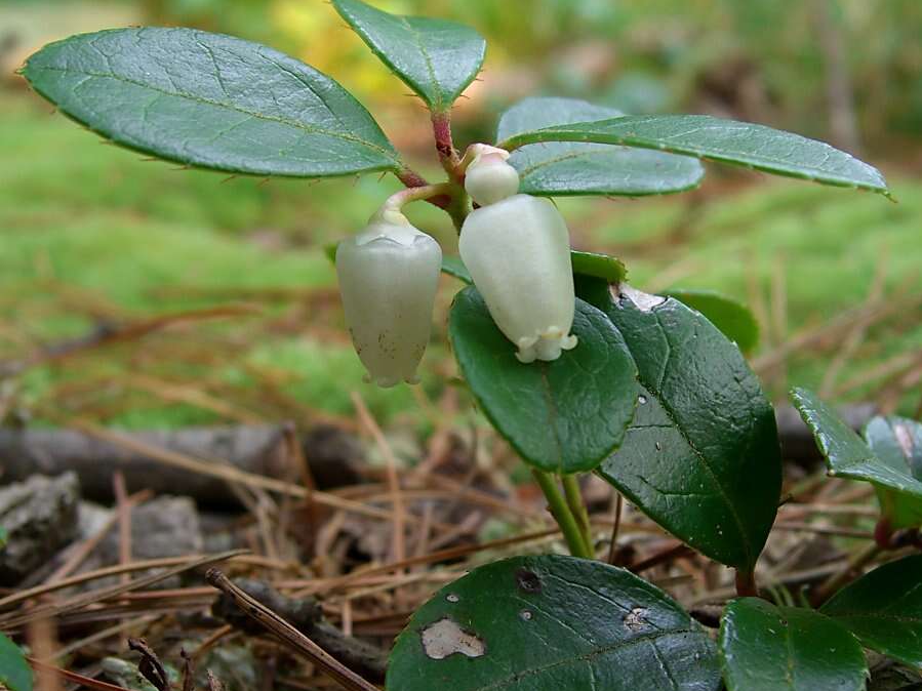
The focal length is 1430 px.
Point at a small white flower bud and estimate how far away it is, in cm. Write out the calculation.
Pixel: (389, 295)
Opposite edges: (387, 208), (390, 385)
Apparent size = sqrt((390 - 387)**2 + (385 - 208)**2) = 177 px
Actual size ~ 1.3 cm
Distance from the camera = focal length * actual size / apparent size = 1430 * 1.3 / 177 = 10.5 cm
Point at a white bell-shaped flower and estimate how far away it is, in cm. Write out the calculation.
Pixel: (519, 260)
Opposite edges: (485, 155), (552, 359)
Apparent size = sqrt((552 - 485)**2 + (359 - 155)**2) = 215 px
Actual size ~ 1.5 cm
Distance from the camera = focal length * actual size / apparent size = 1430 * 1.5 / 215 = 10.0 cm
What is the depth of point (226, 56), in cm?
10.6
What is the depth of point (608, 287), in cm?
11.5
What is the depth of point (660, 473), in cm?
11.1
